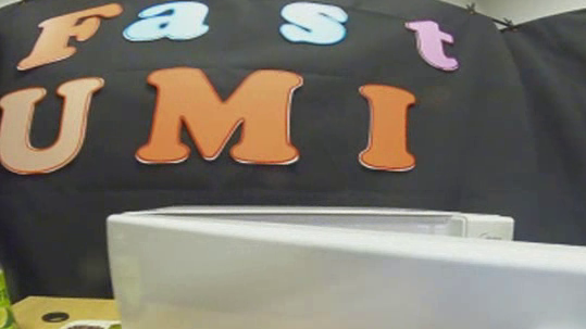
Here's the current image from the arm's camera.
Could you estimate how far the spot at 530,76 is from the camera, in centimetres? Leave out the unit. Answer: 109.7
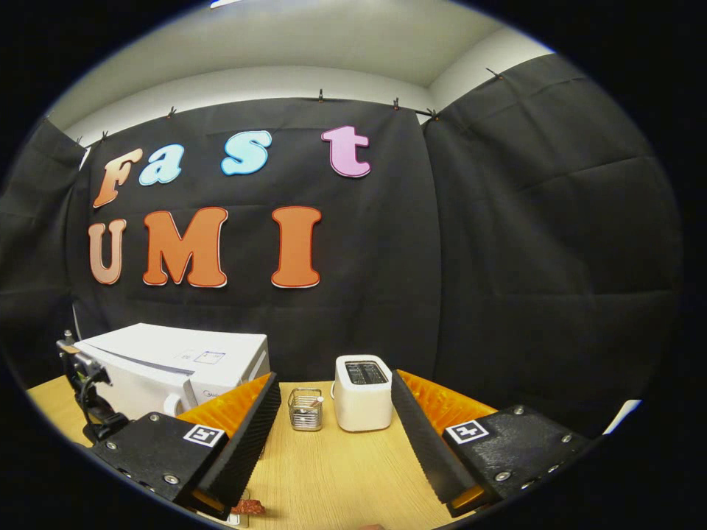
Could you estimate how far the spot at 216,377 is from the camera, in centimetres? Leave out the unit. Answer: 26.0
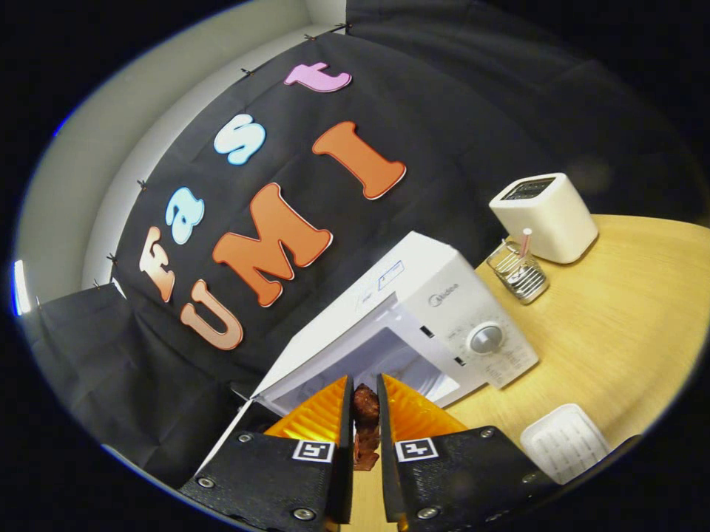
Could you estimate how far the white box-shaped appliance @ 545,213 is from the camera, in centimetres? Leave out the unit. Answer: 27.9
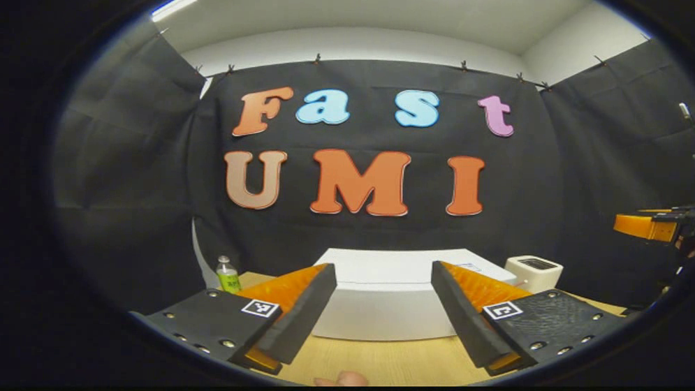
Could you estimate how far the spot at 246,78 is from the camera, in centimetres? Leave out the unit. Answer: 101.6
